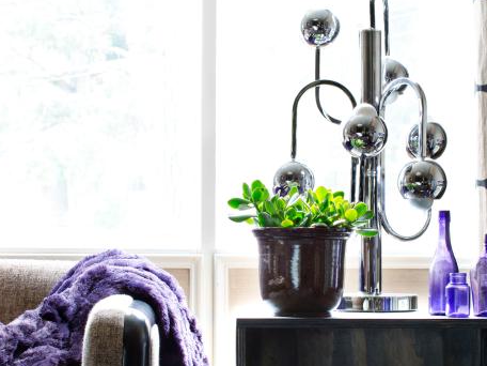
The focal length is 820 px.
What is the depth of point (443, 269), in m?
1.860
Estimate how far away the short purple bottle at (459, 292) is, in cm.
177.1
